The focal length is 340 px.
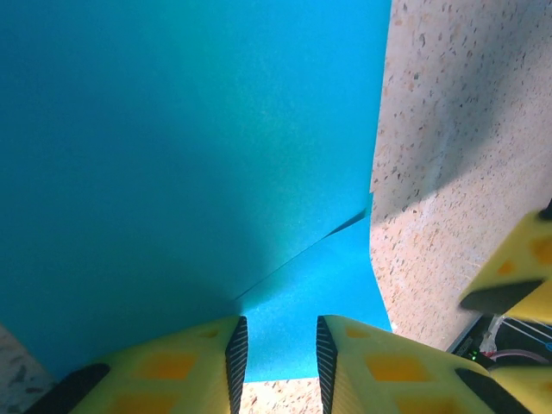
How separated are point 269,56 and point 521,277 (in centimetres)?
10.6

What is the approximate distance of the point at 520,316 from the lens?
0.121 meters

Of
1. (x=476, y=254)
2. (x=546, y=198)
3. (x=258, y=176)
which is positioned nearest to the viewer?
(x=258, y=176)

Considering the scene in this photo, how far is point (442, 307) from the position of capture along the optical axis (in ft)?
0.870

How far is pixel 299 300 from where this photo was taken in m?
0.108

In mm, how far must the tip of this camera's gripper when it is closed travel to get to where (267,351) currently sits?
19

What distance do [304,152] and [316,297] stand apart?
0.055m

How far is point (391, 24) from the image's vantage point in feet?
0.291

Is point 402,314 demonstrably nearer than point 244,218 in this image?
No

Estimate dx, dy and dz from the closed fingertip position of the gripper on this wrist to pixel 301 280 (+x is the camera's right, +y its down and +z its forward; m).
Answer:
(0.007, -0.011, 0.012)

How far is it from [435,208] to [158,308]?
143mm

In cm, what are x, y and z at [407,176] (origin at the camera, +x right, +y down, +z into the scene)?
(5.1, -1.2, 13.1)

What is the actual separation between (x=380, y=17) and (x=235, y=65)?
4.6 cm

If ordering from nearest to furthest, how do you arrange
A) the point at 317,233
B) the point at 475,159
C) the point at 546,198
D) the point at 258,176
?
the point at 258,176 → the point at 317,233 → the point at 475,159 → the point at 546,198

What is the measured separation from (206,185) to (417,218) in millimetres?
118

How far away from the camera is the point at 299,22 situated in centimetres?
6.8

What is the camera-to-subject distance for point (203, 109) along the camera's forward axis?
0.202 feet

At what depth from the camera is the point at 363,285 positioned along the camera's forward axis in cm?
13.6

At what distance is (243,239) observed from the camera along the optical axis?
81 mm

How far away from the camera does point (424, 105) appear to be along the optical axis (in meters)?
0.119

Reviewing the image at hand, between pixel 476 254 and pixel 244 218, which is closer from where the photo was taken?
pixel 244 218

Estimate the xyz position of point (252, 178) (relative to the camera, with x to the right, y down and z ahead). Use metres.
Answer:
(-0.005, -0.006, 0.076)

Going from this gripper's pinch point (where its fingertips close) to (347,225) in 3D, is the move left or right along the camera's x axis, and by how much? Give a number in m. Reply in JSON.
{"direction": "right", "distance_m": 0.022}

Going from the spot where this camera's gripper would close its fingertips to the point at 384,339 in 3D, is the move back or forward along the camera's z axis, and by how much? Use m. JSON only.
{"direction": "back", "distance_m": 0.021}

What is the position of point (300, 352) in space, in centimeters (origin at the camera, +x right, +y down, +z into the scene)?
(0.9, 5.3, 12.2)

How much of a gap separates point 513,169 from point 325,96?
0.790 ft

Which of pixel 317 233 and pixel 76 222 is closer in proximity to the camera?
pixel 76 222
